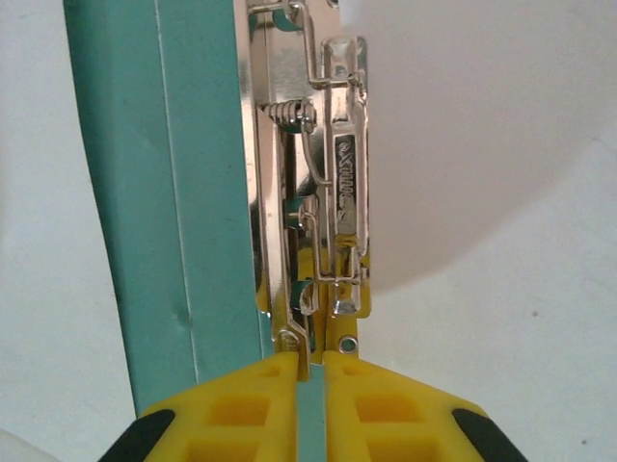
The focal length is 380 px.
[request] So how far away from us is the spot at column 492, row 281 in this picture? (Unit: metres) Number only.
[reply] 0.096
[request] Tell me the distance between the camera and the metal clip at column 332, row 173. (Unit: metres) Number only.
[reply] 0.092
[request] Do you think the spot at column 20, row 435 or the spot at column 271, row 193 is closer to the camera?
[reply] spot at column 271, row 193
